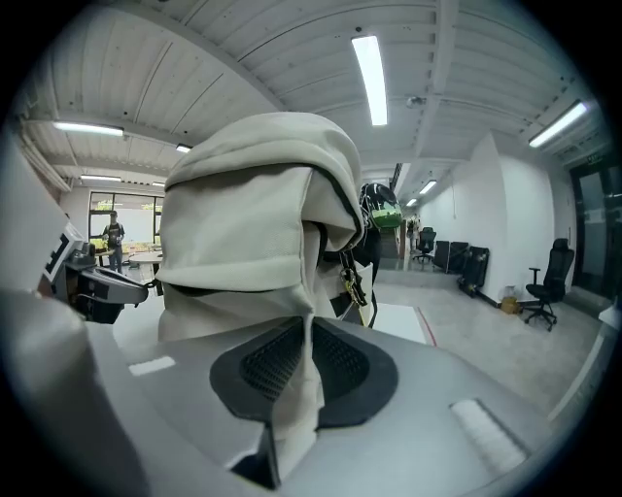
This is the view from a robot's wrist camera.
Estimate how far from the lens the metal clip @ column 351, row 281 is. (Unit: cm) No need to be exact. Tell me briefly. The depth of the metal clip @ column 351, row 281 is 19 cm.
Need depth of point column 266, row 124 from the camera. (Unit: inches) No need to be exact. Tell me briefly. Point column 266, row 124 sits 5 in from the camera.
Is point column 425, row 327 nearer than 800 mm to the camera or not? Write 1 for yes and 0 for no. 0
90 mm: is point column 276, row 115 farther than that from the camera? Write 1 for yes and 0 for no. 1
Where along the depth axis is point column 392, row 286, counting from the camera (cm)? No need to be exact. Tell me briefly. Relative to the camera, point column 392, row 286 sits at a depth of 273 cm.
